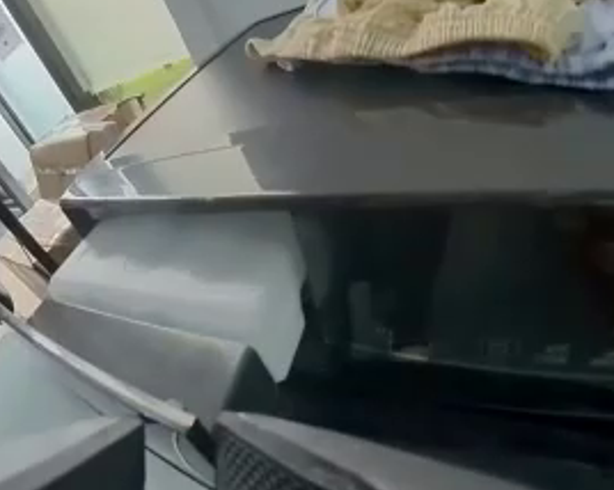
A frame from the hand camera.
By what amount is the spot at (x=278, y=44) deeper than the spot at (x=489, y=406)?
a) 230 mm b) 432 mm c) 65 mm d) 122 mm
c
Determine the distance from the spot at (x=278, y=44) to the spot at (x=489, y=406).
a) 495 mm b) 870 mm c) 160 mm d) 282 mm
d
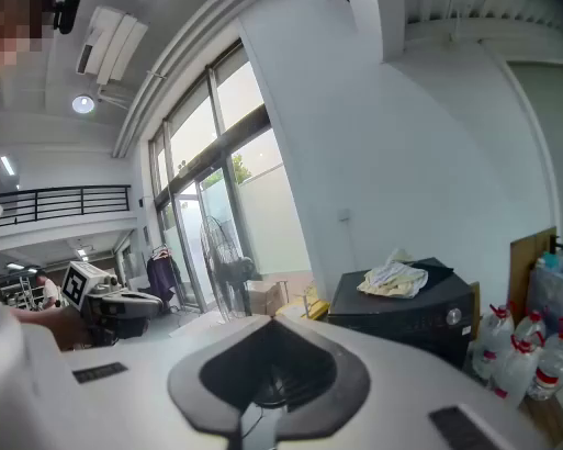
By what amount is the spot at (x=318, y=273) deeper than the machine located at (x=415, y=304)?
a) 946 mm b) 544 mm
a
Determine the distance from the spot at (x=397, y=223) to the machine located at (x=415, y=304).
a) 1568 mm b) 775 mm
b
